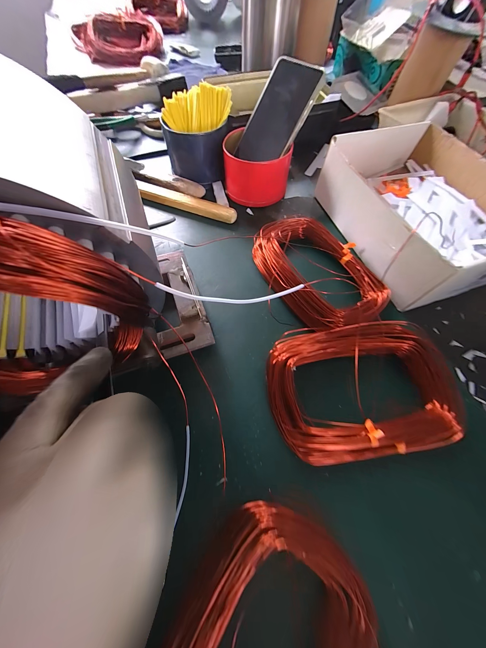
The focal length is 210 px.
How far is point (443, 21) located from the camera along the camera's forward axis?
0.343 m

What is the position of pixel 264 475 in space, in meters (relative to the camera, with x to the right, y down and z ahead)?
(0.020, 0.136, 0.192)

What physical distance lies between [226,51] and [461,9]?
20.29 inches

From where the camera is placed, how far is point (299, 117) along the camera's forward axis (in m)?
0.294

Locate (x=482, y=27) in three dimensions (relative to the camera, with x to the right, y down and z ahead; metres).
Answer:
(0.390, -0.483, 0.347)

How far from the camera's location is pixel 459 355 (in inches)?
9.82

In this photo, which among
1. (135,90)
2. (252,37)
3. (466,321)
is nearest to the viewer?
(466,321)

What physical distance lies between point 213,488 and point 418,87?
777 mm

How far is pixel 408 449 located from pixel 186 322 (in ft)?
0.788

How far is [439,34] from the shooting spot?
361mm

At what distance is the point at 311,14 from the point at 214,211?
22.59 inches

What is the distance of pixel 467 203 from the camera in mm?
296

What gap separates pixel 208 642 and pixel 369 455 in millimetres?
169

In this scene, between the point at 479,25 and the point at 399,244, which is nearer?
the point at 399,244

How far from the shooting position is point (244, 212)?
349 mm

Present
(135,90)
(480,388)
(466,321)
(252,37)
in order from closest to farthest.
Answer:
(480,388) → (466,321) → (135,90) → (252,37)

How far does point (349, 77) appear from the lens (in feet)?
1.528

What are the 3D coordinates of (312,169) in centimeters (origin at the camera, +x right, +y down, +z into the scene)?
(13.3, -29.5, 40.6)

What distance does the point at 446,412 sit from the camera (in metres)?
0.192

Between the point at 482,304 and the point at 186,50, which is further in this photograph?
the point at 186,50

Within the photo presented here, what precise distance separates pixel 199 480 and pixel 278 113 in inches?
18.39

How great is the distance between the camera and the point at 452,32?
354 mm
